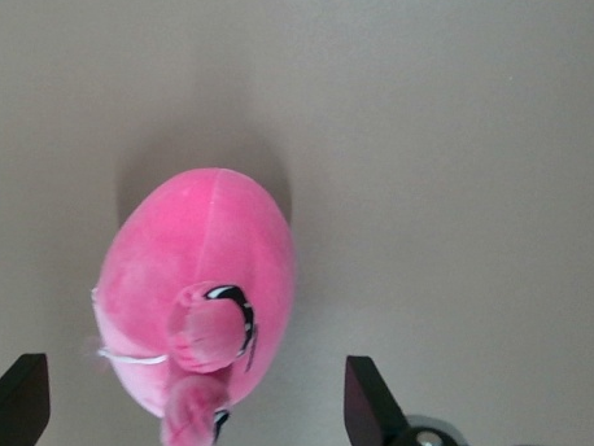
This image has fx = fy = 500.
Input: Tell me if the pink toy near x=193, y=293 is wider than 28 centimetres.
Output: No
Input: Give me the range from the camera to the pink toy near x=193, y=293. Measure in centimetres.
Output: 30.1 centimetres
